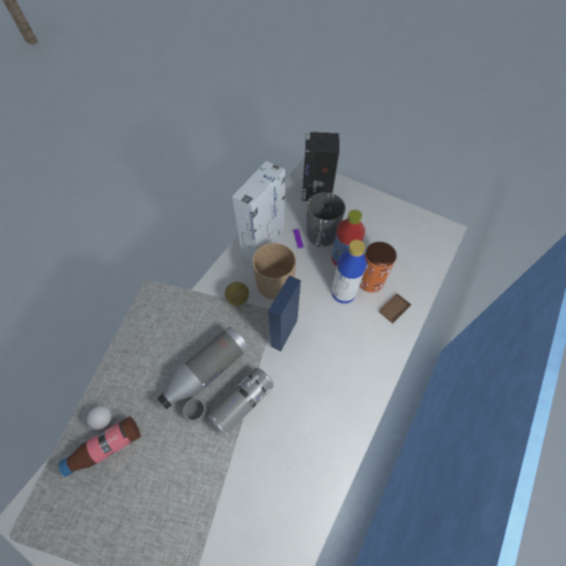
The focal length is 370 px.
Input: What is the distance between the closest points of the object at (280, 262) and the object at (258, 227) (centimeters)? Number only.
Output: 2.2
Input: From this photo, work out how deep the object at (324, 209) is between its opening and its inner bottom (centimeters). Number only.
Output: 9.8
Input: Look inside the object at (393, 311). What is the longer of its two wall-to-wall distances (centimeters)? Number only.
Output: 6.2
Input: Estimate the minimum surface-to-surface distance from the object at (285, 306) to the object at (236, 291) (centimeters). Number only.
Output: 9.5
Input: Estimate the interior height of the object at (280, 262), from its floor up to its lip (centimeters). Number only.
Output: 9.1
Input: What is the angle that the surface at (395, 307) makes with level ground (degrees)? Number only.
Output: 0
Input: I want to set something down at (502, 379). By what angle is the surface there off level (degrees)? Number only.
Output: 90
